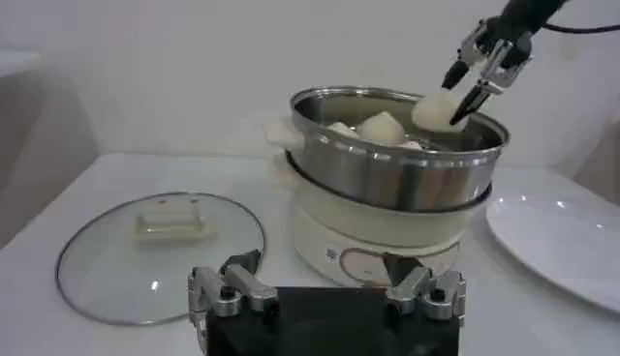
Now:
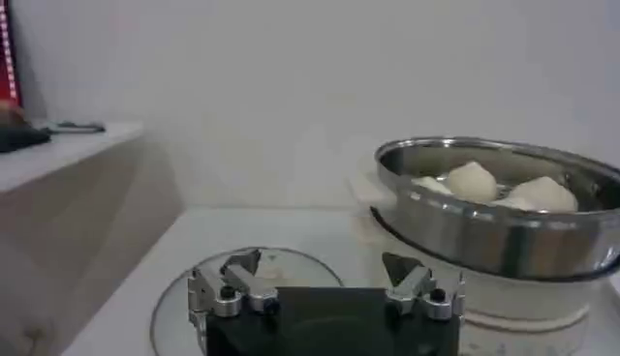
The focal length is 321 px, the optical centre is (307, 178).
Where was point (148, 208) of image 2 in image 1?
[56, 153]
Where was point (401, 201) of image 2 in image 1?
[309, 143]
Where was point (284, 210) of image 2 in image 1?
[210, 157]
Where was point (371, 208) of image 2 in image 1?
[289, 151]
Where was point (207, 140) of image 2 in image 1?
[122, 79]
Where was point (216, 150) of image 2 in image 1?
[133, 90]
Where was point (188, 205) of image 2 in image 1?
[104, 150]
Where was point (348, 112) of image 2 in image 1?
[276, 57]
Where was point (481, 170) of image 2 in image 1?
[392, 121]
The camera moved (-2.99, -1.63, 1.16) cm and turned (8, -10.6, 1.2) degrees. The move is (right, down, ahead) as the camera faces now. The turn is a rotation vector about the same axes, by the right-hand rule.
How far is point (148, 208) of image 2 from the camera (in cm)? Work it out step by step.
Match in image 1: (56, 153)
Lens distortion: small
Without the rotation = (56, 153) rotated by (-8, 10.6, -1.2) degrees = (140, 202)
Shift in x = 140 − 148 = -8 px, too small to triangulate
Depth ≈ 81.9 cm
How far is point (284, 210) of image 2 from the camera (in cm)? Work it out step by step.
Match in image 1: (210, 157)
Lens distortion: small
Without the rotation = (210, 157) rotated by (-8, 10.6, -1.2) degrees = (272, 203)
Shift in x = 272 − 284 = -12 px
Pixels from centre = 272 − 307 = -35 px
Depth = (focal length × move right − pixels from centre × move ahead) / shift = (321 × (-2.99) − (-35) × 1.16) / (-12) = (-959.79 − (-40.6)) / (-12) = -919.19 / (-12) = 76.6 cm
